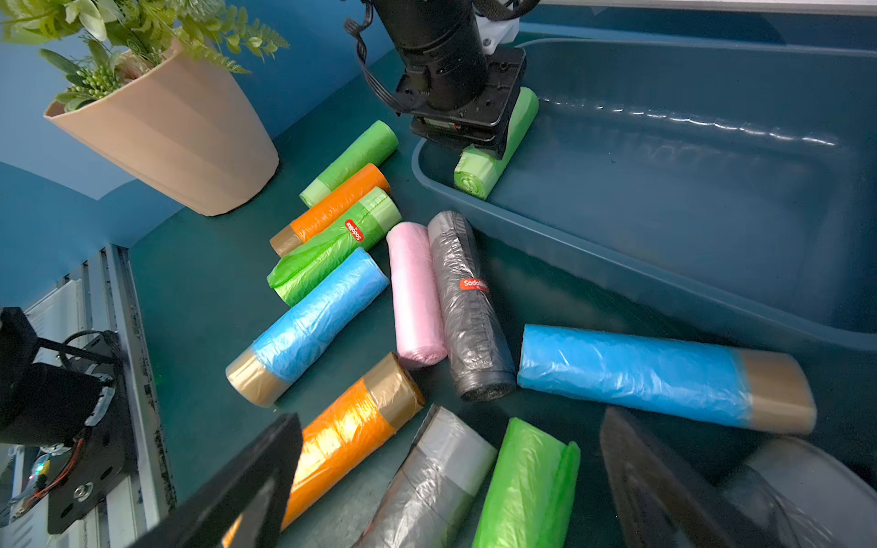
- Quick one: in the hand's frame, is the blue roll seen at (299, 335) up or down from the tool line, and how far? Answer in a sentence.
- The up/down offset of the blue roll seen at (299, 335) from the tool axis, in gripper coordinates, is 9.0 cm down.
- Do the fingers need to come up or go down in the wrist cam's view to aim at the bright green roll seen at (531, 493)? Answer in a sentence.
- I'd say down.
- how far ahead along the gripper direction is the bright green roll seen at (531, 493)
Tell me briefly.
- About 3.9 cm, forward only.
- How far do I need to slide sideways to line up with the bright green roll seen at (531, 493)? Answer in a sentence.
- It's 4.8 cm right.
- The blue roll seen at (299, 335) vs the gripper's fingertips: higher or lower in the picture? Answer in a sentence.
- In the picture, the blue roll seen at (299, 335) appears higher than the gripper's fingertips.
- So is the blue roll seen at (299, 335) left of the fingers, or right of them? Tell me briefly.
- Left, that's it.
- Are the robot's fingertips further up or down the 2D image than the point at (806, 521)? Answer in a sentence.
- The robot's fingertips are further up in the 2D image.
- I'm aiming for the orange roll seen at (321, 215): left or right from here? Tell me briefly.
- From what I can see, left.
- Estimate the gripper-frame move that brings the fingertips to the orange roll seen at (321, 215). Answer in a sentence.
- Move the gripper 14.4 cm left, 2.8 cm down and 28.4 cm forward.
